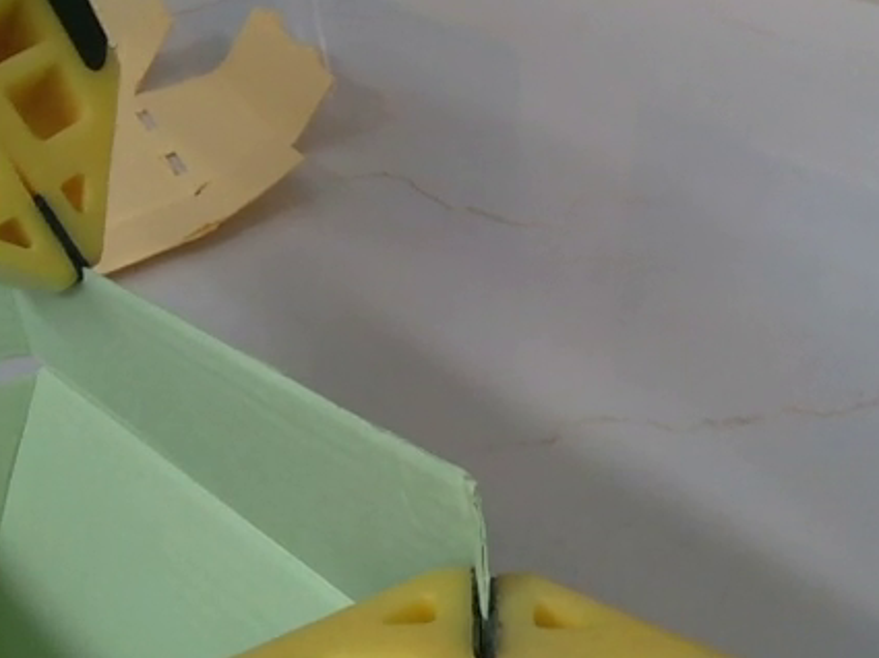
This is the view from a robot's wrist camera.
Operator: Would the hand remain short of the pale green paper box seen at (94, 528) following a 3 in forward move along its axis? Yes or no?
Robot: No.
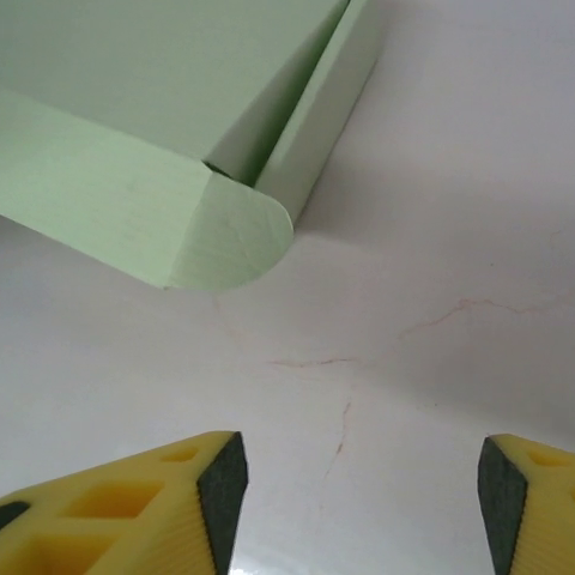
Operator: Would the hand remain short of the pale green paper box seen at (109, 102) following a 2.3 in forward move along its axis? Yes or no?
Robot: Yes.
